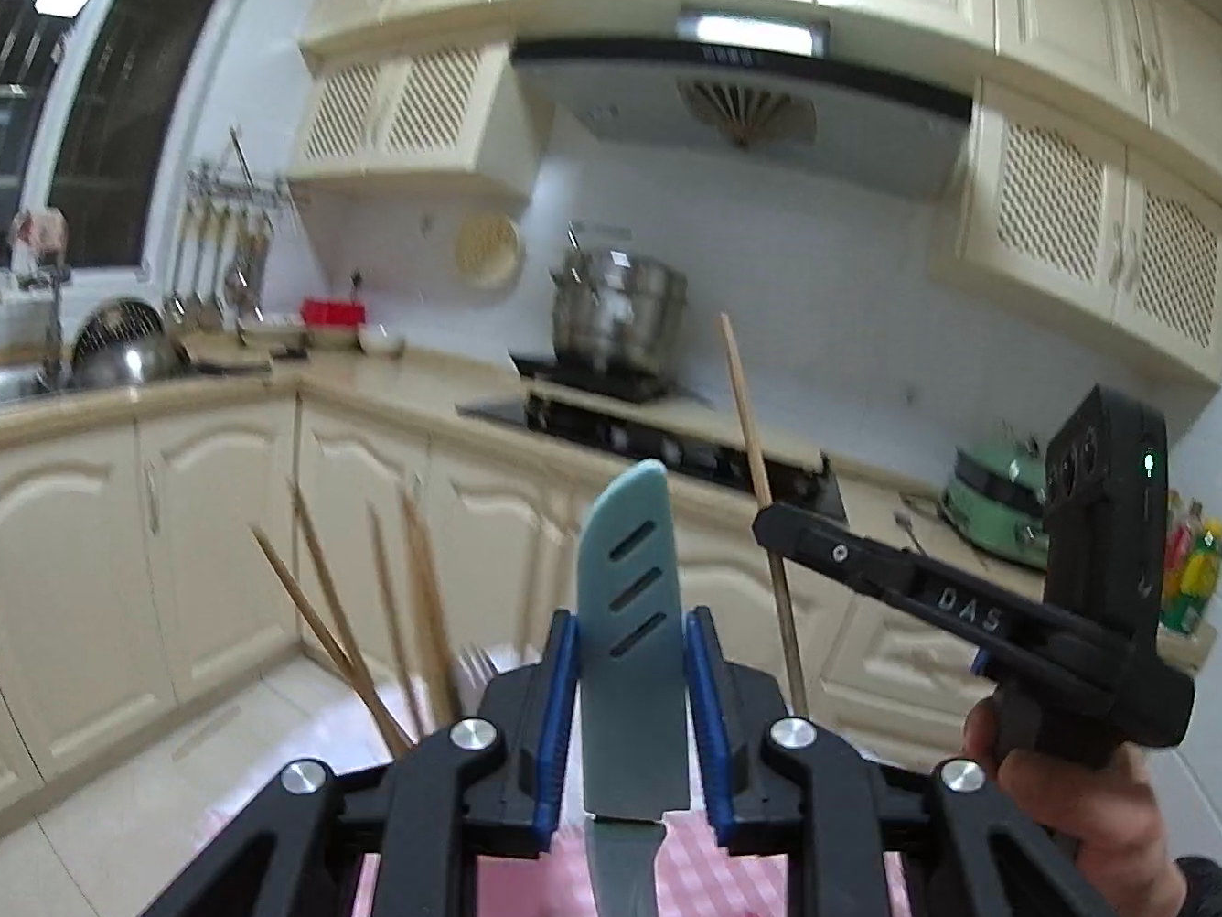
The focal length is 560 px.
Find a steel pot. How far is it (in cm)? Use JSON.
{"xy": [619, 313], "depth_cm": 108.1}
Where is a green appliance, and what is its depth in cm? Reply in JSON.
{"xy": [994, 496], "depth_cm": 88.4}
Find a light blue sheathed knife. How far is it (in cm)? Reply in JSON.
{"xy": [628, 606], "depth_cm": 12.2}
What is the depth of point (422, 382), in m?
1.30
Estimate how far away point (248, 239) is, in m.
1.30
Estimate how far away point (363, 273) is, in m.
1.67
